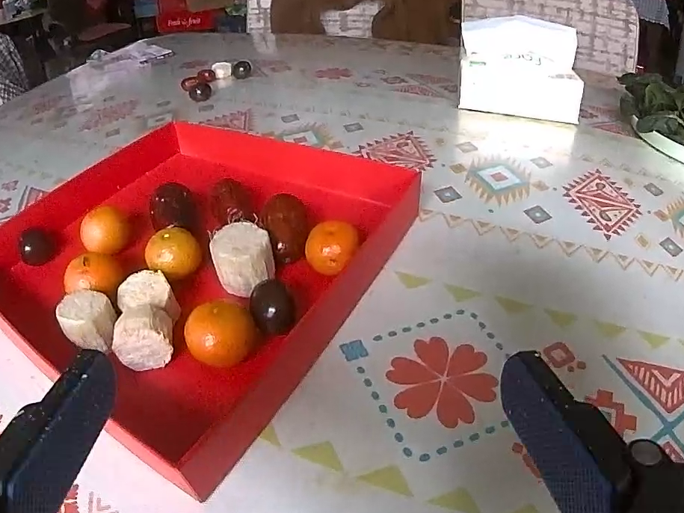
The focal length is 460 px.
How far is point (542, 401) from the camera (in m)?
0.083
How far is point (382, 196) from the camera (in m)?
0.317
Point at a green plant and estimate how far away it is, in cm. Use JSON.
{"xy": [674, 108], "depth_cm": 37.7}
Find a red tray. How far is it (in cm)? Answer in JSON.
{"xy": [188, 419], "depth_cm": 19.0}
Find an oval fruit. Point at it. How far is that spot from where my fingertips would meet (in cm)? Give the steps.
Where the fingertips would meet: at (308, 339), depth ≈ 13.1 cm
Oval fruit: at (221, 334), depth ≈ 20.1 cm
Forward = object depth - fingertip depth = 20.1 - 13.1 = 7.0 cm
Right of the fingertips ≈ -3.9 cm
Down from the fingertips ≈ 1.7 cm
Distance = √(forward² + right² + down²) = √(7.0² + (-3.9)² + 1.7²) = 8.2 cm
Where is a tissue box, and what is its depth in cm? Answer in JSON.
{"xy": [512, 87], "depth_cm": 43.3}
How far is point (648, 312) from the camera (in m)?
0.218
